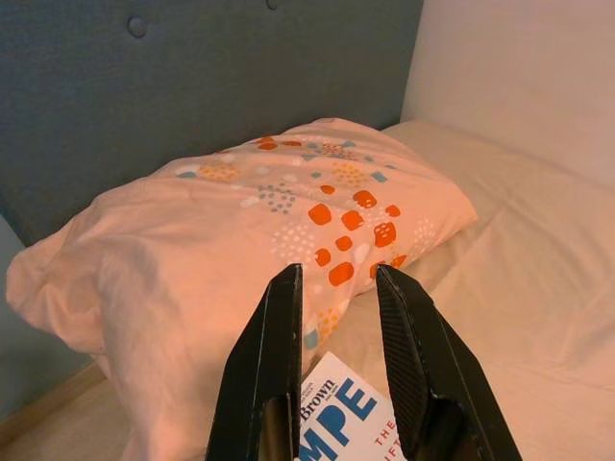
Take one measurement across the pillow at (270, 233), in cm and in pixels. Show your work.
True size ≈ 59.3 cm
Edges: (98, 362), (395, 141)
Apparent size = sqrt((395 - 98)^2 + (362 - 141)^2) = 370 px
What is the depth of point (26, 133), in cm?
45.1
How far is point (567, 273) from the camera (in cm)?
61.0
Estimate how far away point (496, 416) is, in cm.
6.5
